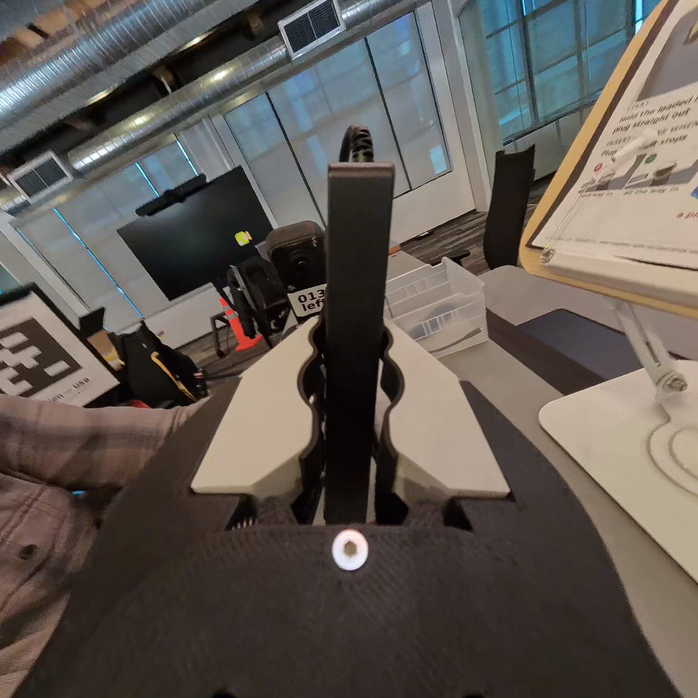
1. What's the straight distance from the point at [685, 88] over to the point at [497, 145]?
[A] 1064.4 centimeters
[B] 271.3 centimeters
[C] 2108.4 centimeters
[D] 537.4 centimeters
[D] 537.4 centimeters
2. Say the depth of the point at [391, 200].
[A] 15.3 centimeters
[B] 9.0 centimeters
[B] 9.0 centimeters
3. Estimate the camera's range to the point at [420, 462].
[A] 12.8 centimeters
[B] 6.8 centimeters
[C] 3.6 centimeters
[B] 6.8 centimeters
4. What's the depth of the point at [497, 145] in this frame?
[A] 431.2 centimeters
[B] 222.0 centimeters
[A] 431.2 centimeters
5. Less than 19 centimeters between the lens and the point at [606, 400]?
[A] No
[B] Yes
[A] No
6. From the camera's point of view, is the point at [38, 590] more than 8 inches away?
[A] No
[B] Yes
[B] Yes
